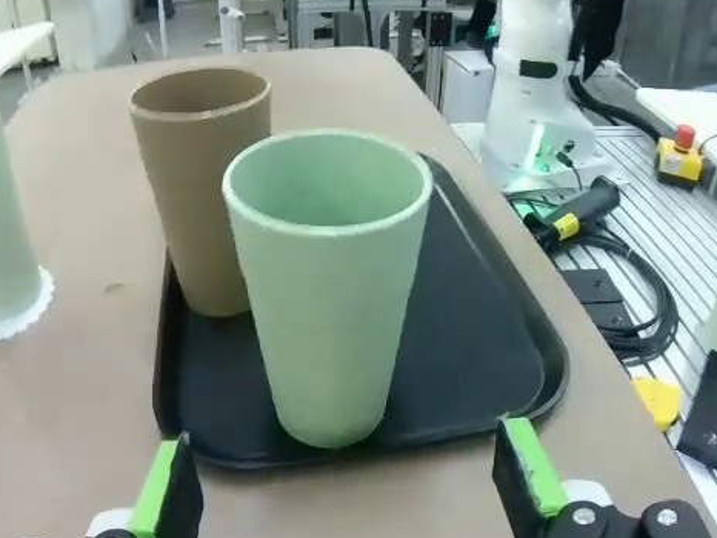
1. Need the farther of pixel column 417, row 437 and pixel column 690, row 457 from the camera.
Pixel column 690, row 457
2. Give the depth of pixel column 450, row 57 relative to the camera. Report lengths in cm. Round it.
211 centimeters
3. Give me the range from the camera to pixel column 26, row 391. Report lengths in cm. Round it.
32 centimeters
4. how far apart pixel column 26, row 391 and pixel column 690, row 457
Report lengths in cm. Round it.
56 centimeters
5. How far apart are pixel column 450, row 57 and pixel column 417, row 437 in real space, point to point? Report lengths in cm. Round it.
206 centimeters
6. For this image, determine the depth of pixel column 619, row 389. Report lengths in cm. Round it.
34 centimeters
